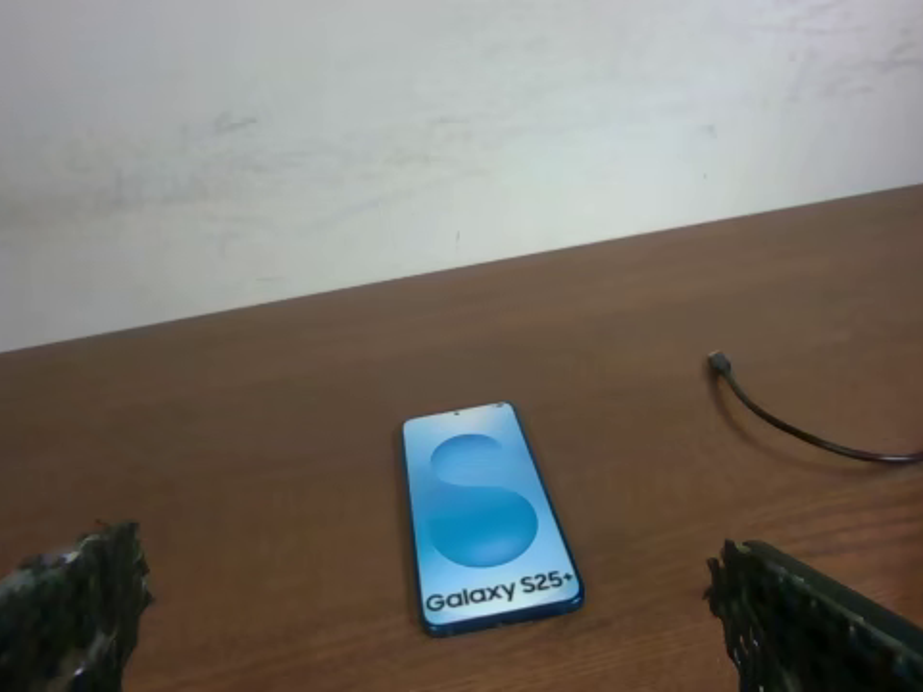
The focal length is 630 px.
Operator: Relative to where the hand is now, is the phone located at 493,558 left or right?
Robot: Right
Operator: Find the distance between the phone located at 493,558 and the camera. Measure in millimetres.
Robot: About 303 millimeters
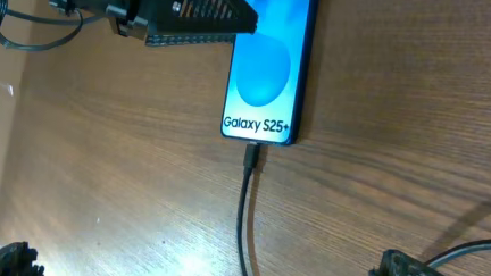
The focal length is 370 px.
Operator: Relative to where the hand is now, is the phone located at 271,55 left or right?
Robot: Right
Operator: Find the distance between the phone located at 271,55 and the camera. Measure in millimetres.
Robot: About 287 millimeters
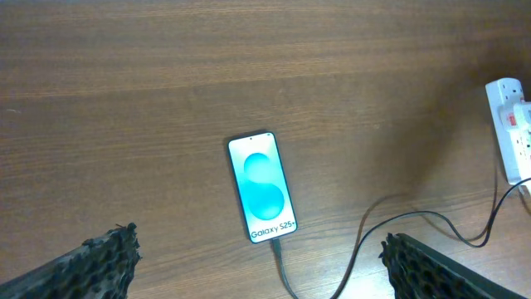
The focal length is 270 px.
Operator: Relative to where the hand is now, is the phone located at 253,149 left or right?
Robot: Left
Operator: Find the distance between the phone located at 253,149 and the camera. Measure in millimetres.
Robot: About 413 millimeters
